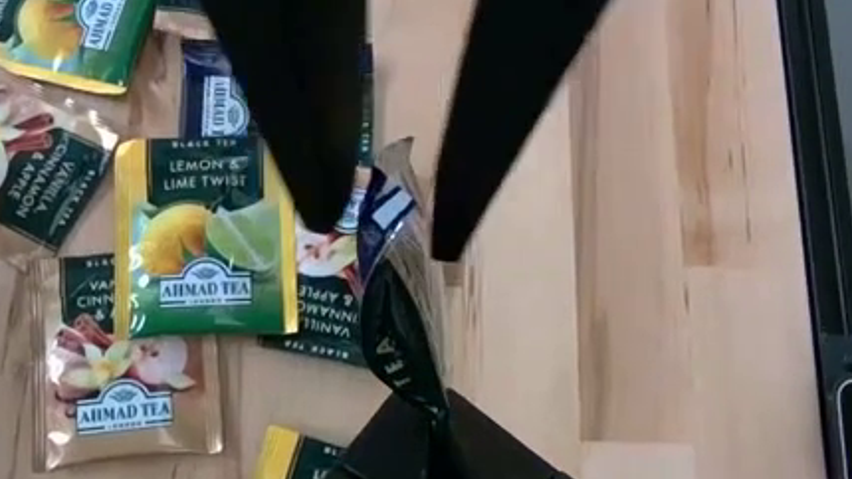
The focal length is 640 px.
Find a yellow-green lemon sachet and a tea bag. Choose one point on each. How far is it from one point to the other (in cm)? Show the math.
Yellow-green lemon sachet: at (205, 214), depth ~ 23.5 cm
Tea bag: at (129, 392), depth ~ 22.5 cm
Difference across the image ~ 6.8 cm
Depth difference = 23.5 - 22.5 = 1.0 cm
Straight-line distance = sqrt(difference across the image**2 + depth difference**2) = sqrt(6.8**2 + 1.0**2) = 6.9 cm
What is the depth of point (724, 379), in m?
0.242
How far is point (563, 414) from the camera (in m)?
0.236
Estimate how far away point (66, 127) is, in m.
0.245
